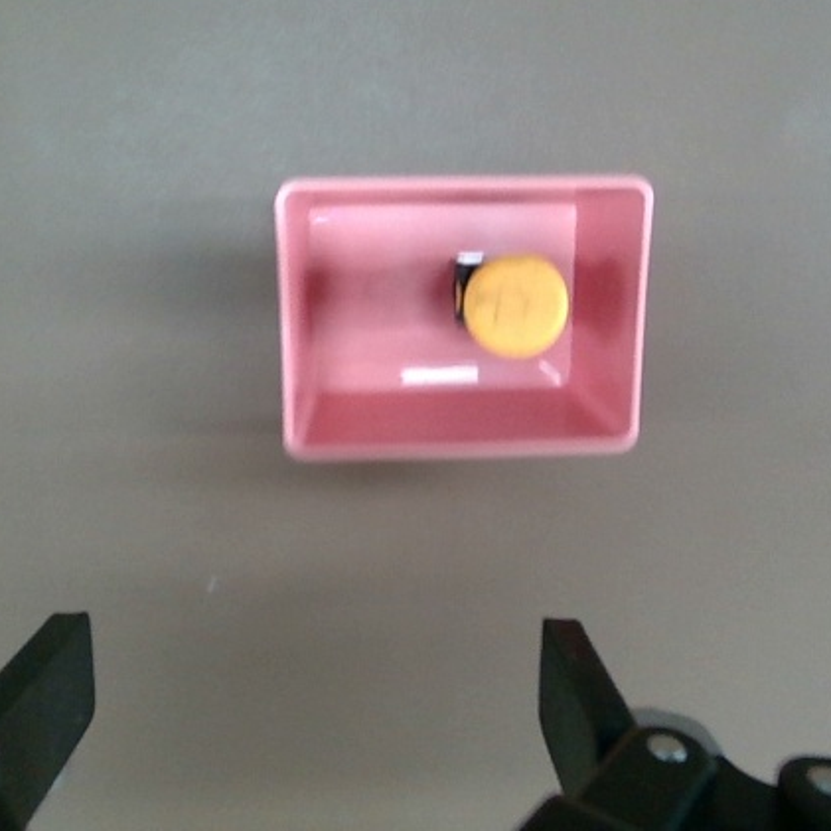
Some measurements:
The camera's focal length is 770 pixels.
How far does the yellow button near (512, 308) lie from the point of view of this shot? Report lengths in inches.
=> ~11 in.
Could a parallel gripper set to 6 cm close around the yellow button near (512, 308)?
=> Yes.
